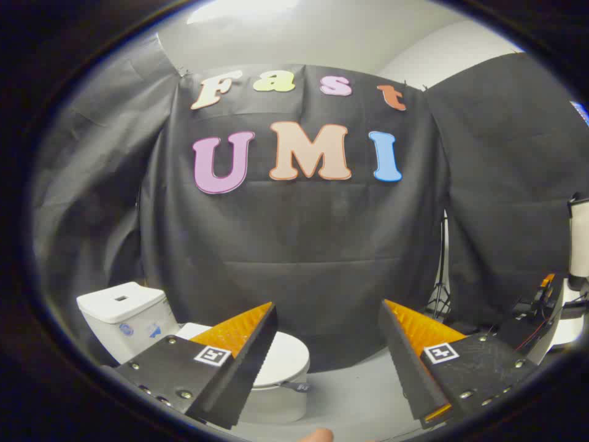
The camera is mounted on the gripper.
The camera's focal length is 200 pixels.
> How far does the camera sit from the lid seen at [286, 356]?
Approx. 43.4 centimetres
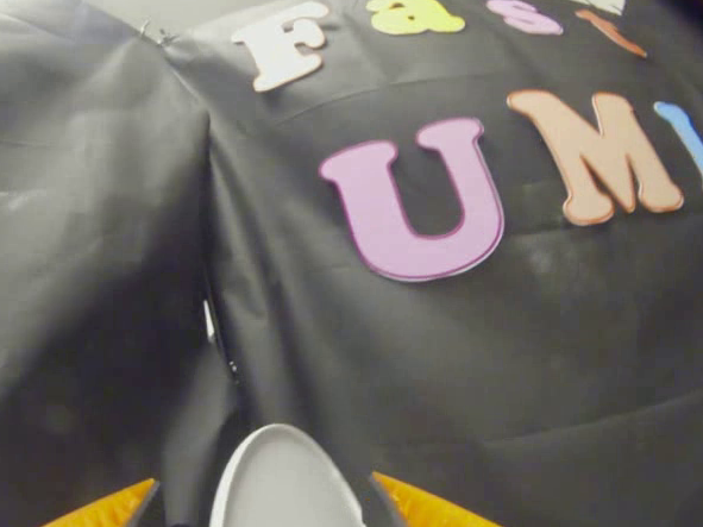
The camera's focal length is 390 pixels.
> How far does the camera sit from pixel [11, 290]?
Approx. 23.4 centimetres
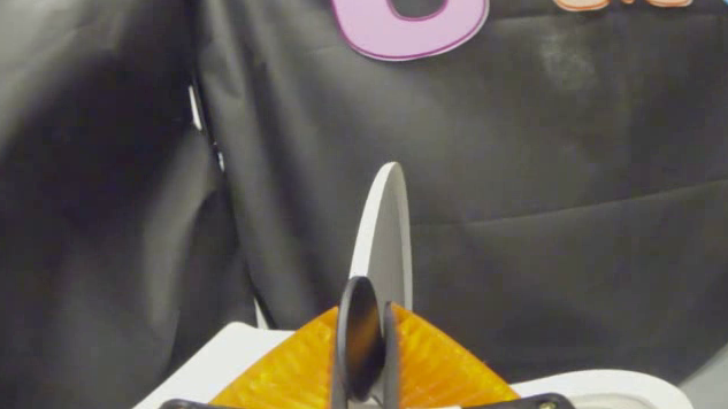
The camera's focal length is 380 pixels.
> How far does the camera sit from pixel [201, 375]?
Approx. 35.3 centimetres
